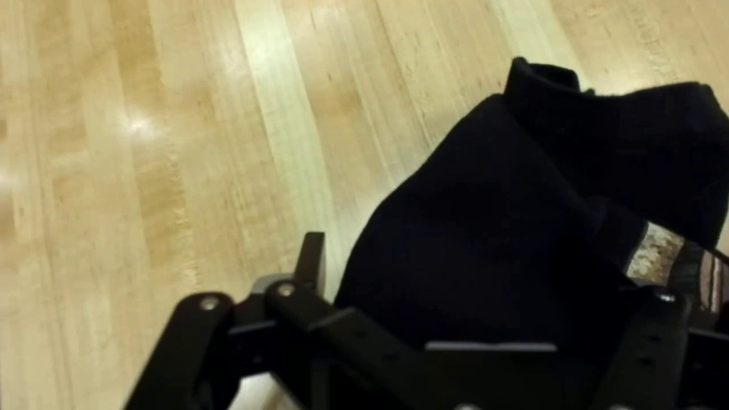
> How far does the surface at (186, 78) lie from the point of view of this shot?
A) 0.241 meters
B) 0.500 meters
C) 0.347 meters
A) 0.241 meters
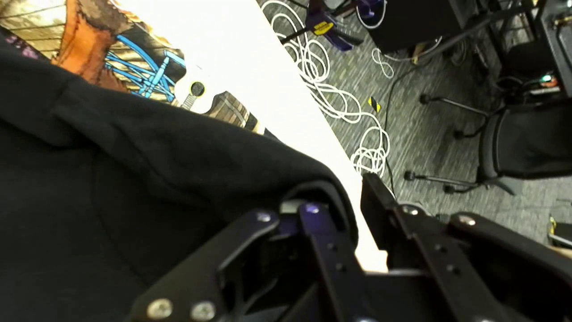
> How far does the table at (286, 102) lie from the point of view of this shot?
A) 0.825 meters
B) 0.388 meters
B) 0.388 meters
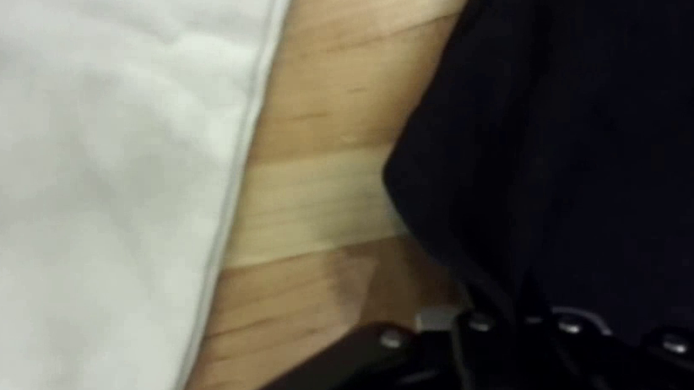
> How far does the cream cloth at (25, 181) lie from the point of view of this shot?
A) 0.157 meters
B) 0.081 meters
A) 0.157 meters
